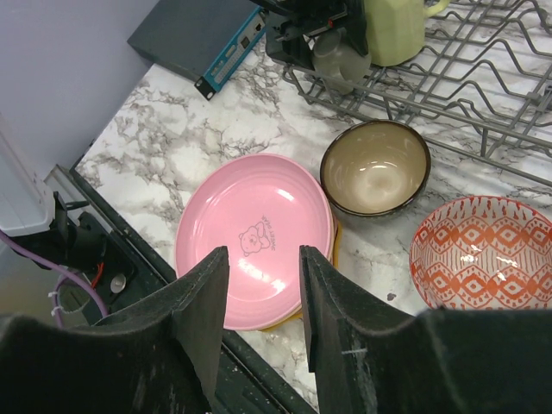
Prompt: Is the pink plate at (261, 206) less than 10 cm from the gripper's fingertips?
Response: no

Prompt: From fingertips to the yellow mug at (395, 21), what's the distance (centimetres)?
Response: roughly 36.9 cm

Prompt: Quick sanity check: is the brown bowl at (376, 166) closer than 70 cm to the end effector tips?
Response: yes

